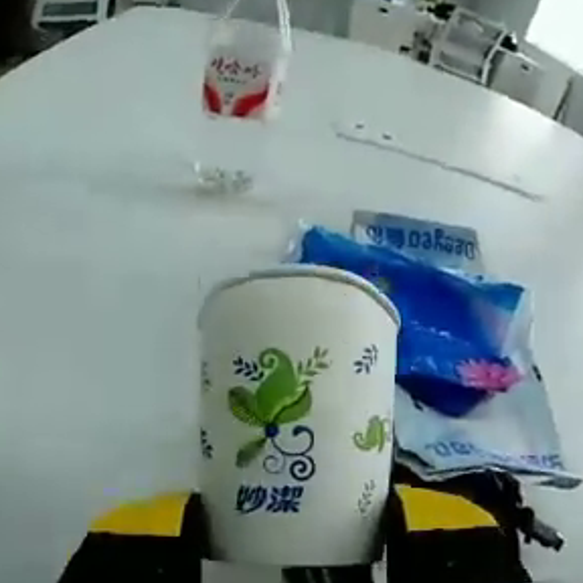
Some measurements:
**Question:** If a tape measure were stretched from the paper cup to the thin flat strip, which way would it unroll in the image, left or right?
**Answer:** right

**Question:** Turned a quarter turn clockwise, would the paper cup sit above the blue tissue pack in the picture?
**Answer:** yes

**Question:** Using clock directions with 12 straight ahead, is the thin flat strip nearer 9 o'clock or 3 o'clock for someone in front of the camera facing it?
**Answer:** 9 o'clock

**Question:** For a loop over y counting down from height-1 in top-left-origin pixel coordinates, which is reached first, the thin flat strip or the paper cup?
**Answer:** the paper cup

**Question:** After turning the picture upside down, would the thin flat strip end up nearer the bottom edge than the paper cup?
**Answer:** yes

